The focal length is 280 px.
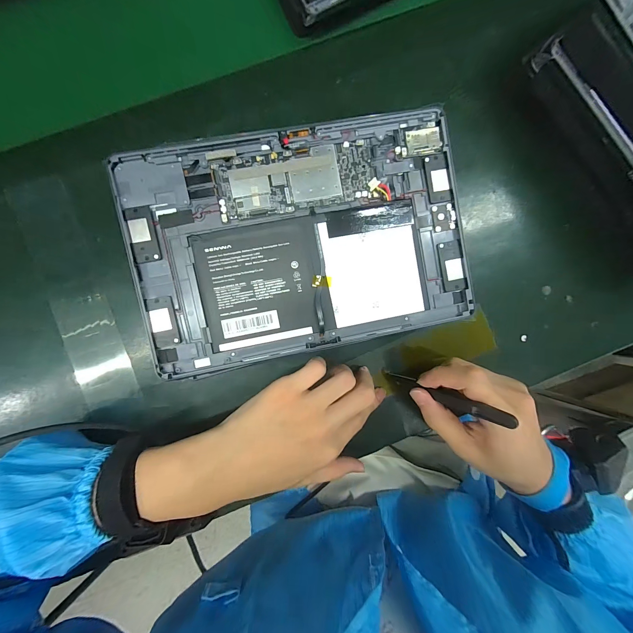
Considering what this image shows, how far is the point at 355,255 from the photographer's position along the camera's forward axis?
0.218 m

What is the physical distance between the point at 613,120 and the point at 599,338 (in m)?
0.201

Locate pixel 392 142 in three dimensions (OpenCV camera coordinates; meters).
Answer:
(0.060, -0.137, 0.217)

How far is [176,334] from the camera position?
208 millimetres

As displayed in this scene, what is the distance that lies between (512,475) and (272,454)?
187 mm

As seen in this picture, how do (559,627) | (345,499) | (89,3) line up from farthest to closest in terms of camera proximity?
(89,3)
(345,499)
(559,627)

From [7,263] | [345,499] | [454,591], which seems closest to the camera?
[454,591]

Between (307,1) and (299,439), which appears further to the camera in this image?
(307,1)

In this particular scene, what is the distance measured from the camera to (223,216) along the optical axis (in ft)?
0.682

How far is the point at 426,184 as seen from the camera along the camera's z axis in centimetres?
22.1

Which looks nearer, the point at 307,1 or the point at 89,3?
the point at 307,1

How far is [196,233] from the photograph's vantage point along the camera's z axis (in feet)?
0.681

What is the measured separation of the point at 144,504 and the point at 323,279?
20.3cm

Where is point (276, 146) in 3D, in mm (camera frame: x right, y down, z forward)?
(-30, -129, 209)

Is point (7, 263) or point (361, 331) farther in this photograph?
point (7, 263)

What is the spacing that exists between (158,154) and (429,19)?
296 millimetres

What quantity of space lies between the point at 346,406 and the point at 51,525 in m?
0.210

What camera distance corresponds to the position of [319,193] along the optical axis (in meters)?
0.214

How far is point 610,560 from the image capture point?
23.1 cm

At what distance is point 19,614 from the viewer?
0.195 m

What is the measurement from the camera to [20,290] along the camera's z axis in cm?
24.9

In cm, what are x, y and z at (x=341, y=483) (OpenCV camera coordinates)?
(3.1, 20.9, 34.3)

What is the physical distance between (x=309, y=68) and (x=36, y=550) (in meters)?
0.433
